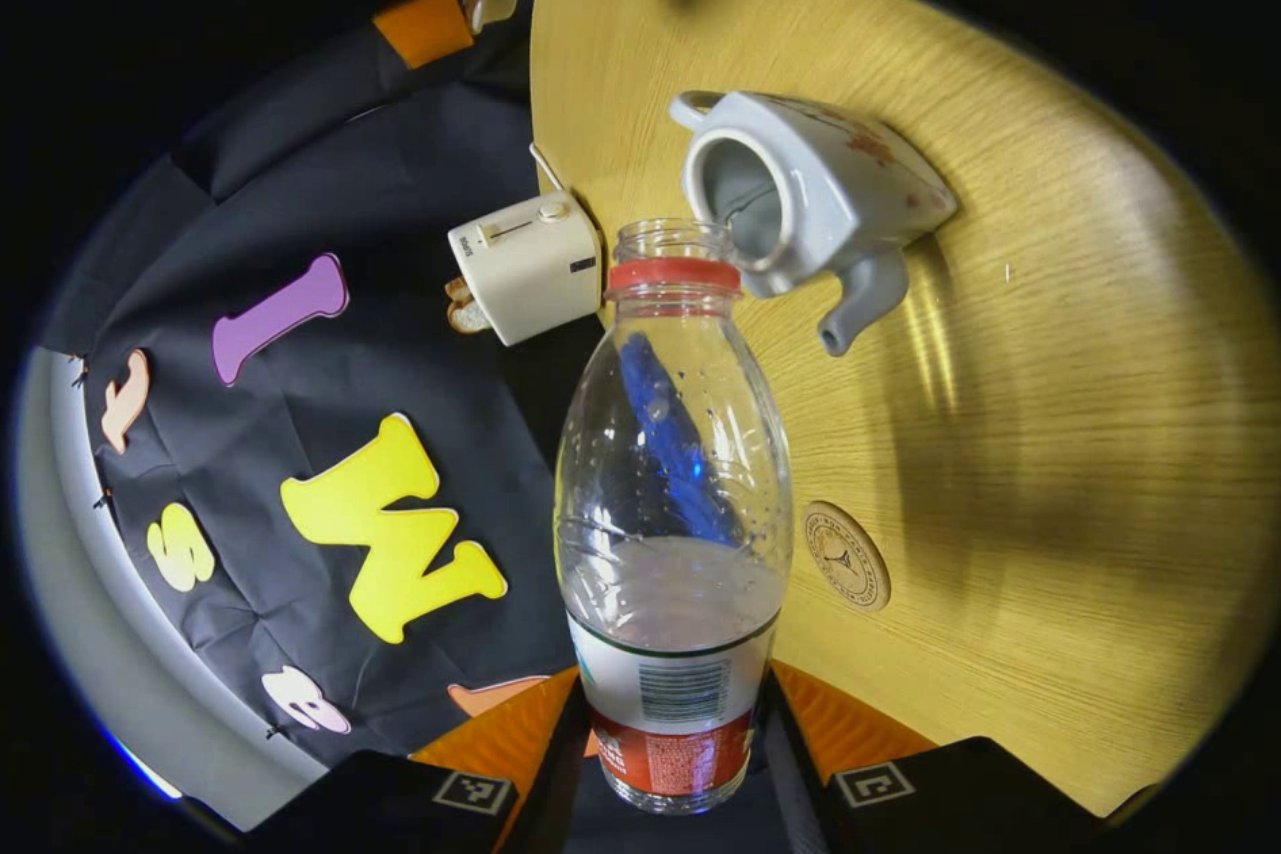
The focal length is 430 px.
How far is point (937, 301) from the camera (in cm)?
13.6
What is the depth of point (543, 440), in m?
0.598
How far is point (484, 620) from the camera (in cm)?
61.9
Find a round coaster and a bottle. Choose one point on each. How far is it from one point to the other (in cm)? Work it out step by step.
Round coaster: pixel (845, 554), depth ≈ 32.7 cm
Bottle: pixel (670, 477), depth ≈ 8.9 cm
Offset across the image ≈ 15.0 cm
Depth offset = 32.7 - 8.9 = 23.8 cm
Total distance = sqrt(offset across the image^2 + depth offset^2) = sqrt(15.0^2 + 23.8^2) = 28.1 cm
